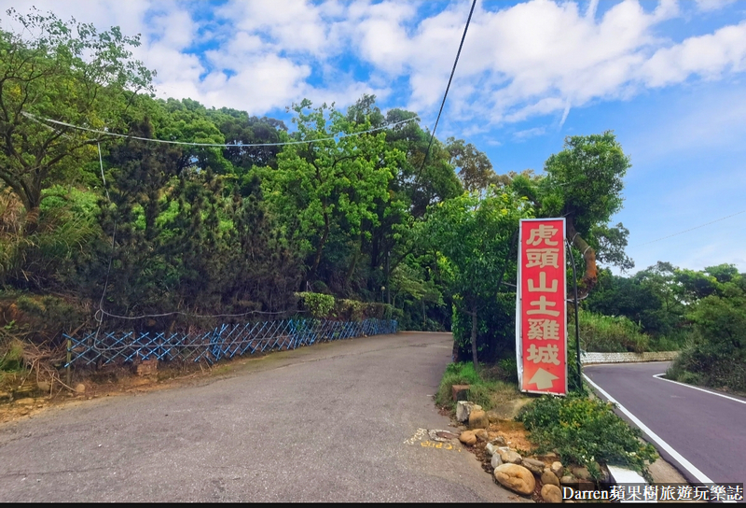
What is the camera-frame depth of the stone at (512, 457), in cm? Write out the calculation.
Opposite edges: (500, 456), (522, 457)
True size parallel to the image plane ≈ 25.6 cm
Size in the image = √((522 − 500)² + (457 − 456)²) = 22 px
Focal length ≈ 430 px
Distance = focal length × true size ÷ size in the image = 430 × 25.6 ÷ 22 = 500.4 cm
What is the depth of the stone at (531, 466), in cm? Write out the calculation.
Opposite edges: (521, 461), (544, 469)
True size parallel to the image plane ≈ 27.3 cm
Size in the image = √((544 − 521)² + (469 − 461)²) = 24 px
Distance = focal length × true size ÷ size in the image = 430 × 27.3 ÷ 24 = 489.1 cm
